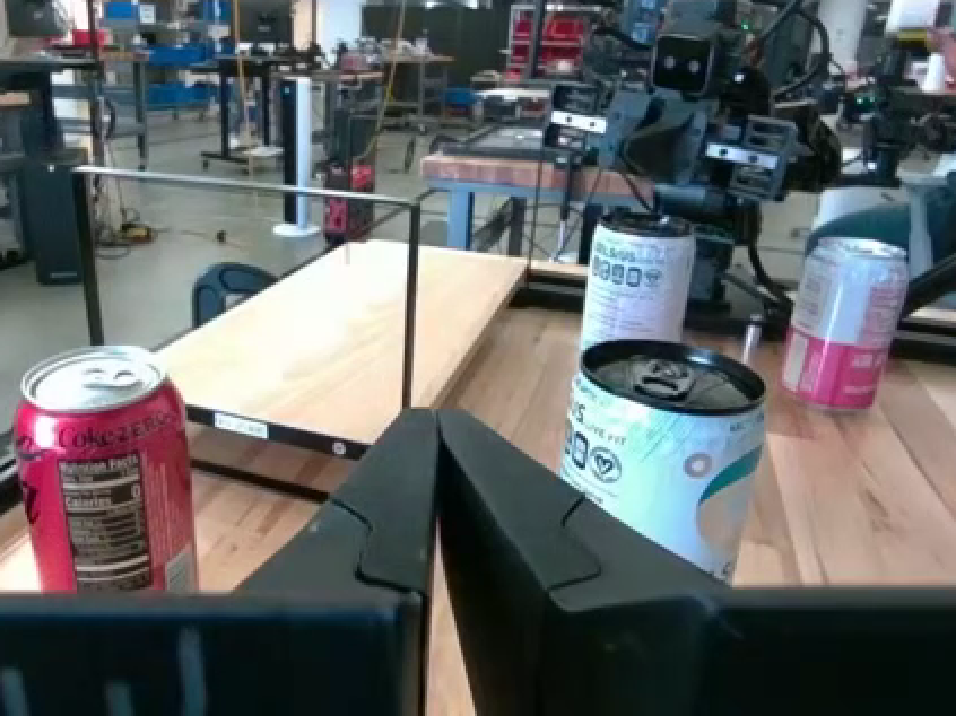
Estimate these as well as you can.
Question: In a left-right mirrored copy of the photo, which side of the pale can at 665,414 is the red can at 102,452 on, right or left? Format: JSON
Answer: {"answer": "right"}

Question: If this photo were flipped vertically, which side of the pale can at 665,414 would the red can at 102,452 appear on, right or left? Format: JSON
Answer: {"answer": "left"}

